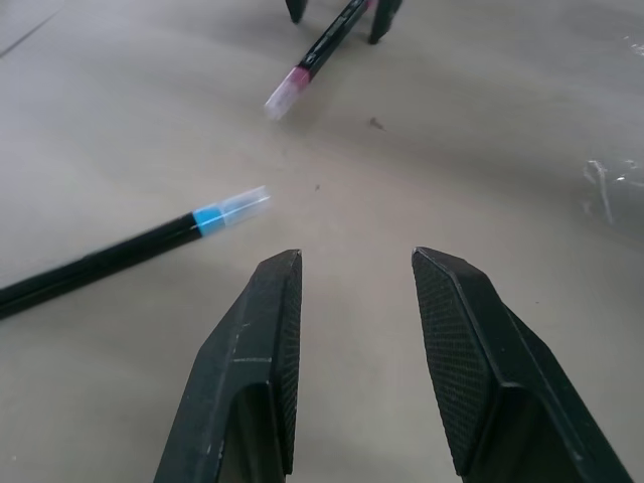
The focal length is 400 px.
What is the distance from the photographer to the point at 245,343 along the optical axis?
65 mm

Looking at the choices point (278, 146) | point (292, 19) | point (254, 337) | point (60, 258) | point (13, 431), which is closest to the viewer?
point (254, 337)

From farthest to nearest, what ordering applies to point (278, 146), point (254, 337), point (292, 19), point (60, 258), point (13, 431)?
point (292, 19)
point (278, 146)
point (60, 258)
point (13, 431)
point (254, 337)

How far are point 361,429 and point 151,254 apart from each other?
0.111 meters

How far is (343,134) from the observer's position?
19.7cm

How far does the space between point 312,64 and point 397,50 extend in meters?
0.055

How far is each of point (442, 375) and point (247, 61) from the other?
200 mm

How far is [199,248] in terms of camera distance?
0.521 feet

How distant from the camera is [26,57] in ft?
0.694

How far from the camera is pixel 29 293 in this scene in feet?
0.471

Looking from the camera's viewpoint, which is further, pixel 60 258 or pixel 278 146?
pixel 278 146

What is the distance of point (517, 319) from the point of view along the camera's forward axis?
0.068 m

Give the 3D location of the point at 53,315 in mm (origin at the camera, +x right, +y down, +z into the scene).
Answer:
(-98, 27, 142)

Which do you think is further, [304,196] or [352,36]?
[352,36]

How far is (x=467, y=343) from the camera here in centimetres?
6.6

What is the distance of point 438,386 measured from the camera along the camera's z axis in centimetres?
8.1

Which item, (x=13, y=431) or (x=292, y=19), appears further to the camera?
(x=292, y=19)

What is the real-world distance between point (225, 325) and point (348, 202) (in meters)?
0.114

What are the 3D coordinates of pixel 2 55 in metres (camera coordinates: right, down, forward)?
(-0.173, -0.101, 0.211)

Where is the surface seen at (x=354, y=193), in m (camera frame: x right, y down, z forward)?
(0.014, -0.022, 0.179)

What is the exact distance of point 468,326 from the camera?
66 millimetres

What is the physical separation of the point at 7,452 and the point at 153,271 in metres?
0.070

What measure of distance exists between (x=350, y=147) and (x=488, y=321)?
0.462ft
